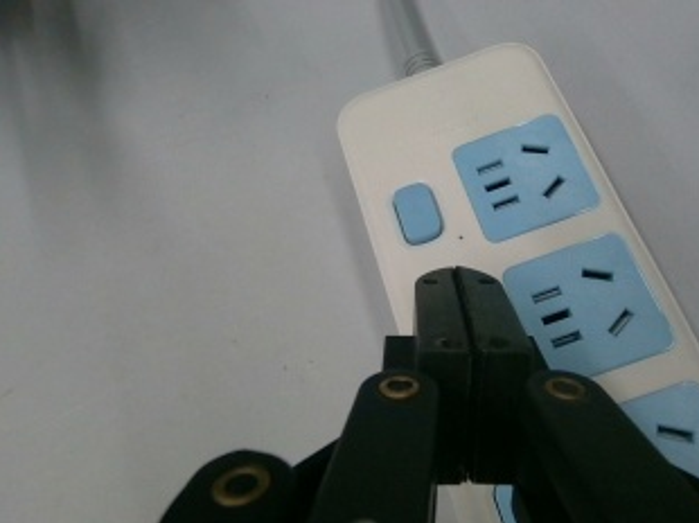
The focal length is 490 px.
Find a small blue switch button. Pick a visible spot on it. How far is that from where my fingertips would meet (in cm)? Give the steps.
Where the fingertips would meet: at (441, 298), depth: about 11.2 cm
Small blue switch button: at (416, 201), depth: about 14.4 cm
Forward = object depth - fingertip depth = 14.4 - 11.2 = 3.2 cm
Right of the fingertips: about -0.5 cm
Down from the fingertips: about -2.7 cm
Straight-line distance = sqrt(forward^2 + right^2 + down^2) = sqrt(3.2^2 + (-0.5)^2 + (-2.7)^2) = 4.2 cm
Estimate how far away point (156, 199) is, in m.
0.20
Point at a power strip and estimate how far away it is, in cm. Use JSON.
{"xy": [488, 197], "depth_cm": 14.1}
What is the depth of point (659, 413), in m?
0.12
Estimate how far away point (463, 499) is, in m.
0.12
